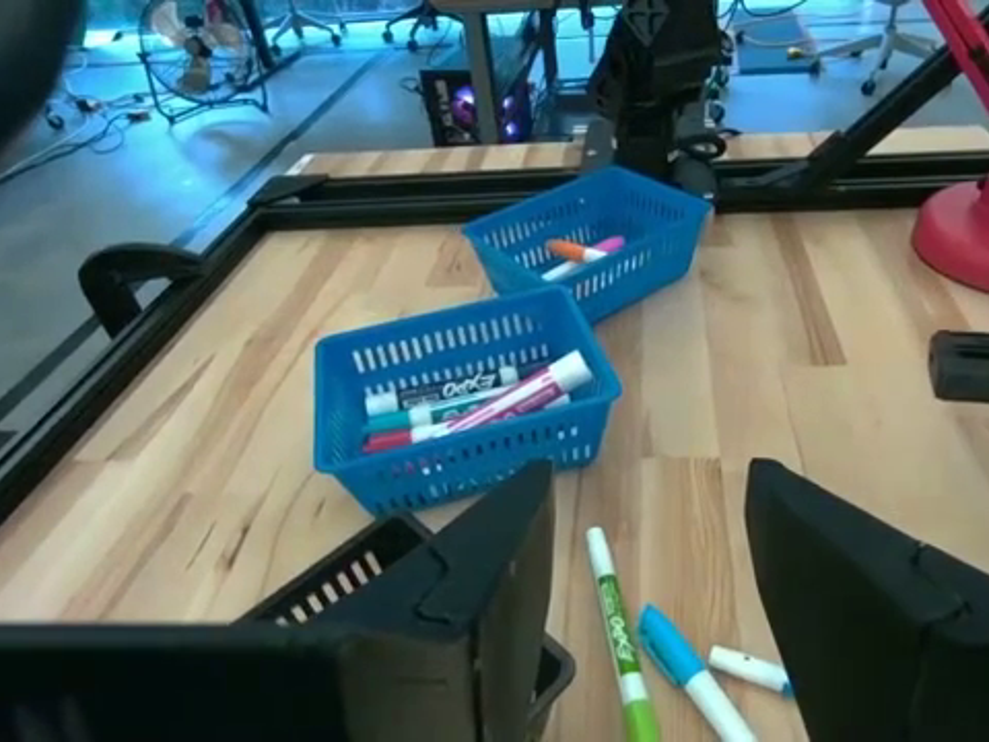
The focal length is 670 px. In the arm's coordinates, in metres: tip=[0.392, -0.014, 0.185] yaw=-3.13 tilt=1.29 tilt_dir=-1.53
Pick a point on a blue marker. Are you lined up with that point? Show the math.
Blue marker: pixel (668, 650)
Where the gripper would land if lowered vertically: below the picture
Offset right in the picture ~ 0.000 m
Offset up in the picture ~ 0.080 m
Picture right, in the arm's axes = (cos(yaw), sin(yaw)) = (cos(-3.13), sin(-3.13)) = (-1.000, -0.012)
Picture up, in the arm's axes = (-sin(yaw), cos(yaw)) = (0.012, -1.000)
Move = offset right * picture right + offset up * picture up = 0.000 * (-1.000, -0.012) + 0.080 * (0.012, -1.000) = (0.001, -0.080) m
Goal = tip + move = (0.392, -0.014) + (0.001, -0.080) = (0.393, -0.094) m
Distance to move = sqrt(0.001**2 + (-0.080)**2) = 0.080 m
Lined up (within 0.02 m)? 0.080 >= 0.02, so no
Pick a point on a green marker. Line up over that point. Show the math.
Green marker: pixel (633, 672)
Where the gripper would land if lowered vertically: below the picture
Offset right in the picture ~ -0.015 m
Offset up in the picture ~ 0.071 m
Picture right, in the arm's axes = (cos(yaw), sin(yaw)) = (cos(-3.13), sin(-3.13)) = (-1.000, -0.012)
Picture up, in the arm's axes = (-sin(yaw), cos(yaw)) = (0.012, -1.000)
Move = offset right * picture right + offset up * picture up = -0.015 * (-1.000, -0.012) + 0.071 * (0.012, -1.000) = (0.016, -0.071) m
Goal = tip + move = (0.392, -0.014) + (0.016, -0.071) = (0.408, -0.085) m
Distance to move = sqrt(0.016**2 + (-0.071)**2) = 0.073 m
Lined up before moving (within 0.02 m)? 0.073 >= 0.02, so no
